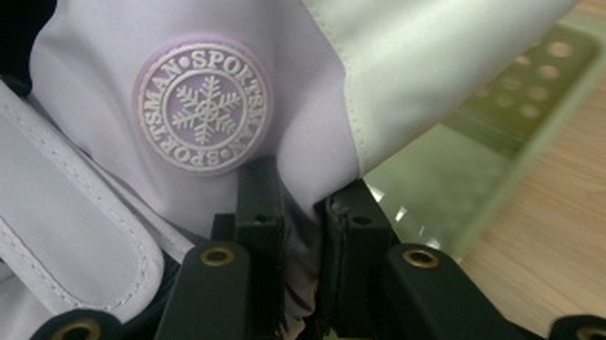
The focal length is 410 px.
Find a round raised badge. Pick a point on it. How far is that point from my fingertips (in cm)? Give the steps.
Where the fingertips would meet: at (286, 198), depth ~ 11.2 cm
Round raised badge: at (204, 105), depth ~ 8.3 cm
Forward = object depth - fingertip depth = 8.3 - 11.2 = -2.9 cm
Right of the fingertips ~ -1.9 cm
Down from the fingertips ~ -2.0 cm
Distance = sqrt(forward**2 + right**2 + down**2) = sqrt((-2.9)**2 + (-1.9)**2 + (-2.0)**2) = 4.0 cm
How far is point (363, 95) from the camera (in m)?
0.084
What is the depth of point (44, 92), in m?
0.089
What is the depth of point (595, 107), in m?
0.259
